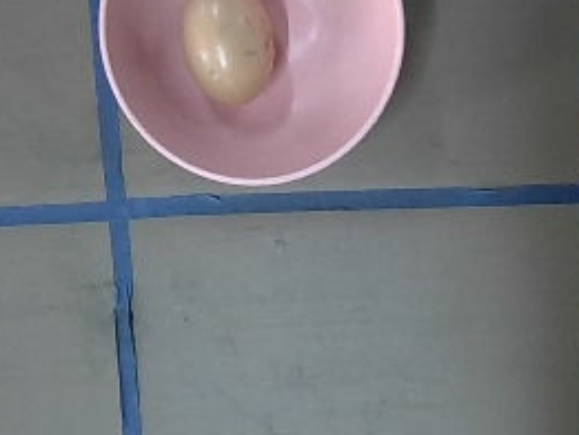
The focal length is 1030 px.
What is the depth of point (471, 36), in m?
0.492
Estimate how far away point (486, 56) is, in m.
0.493
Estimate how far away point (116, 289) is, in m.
0.521
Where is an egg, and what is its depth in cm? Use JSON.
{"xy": [225, 18], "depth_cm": 46.4}
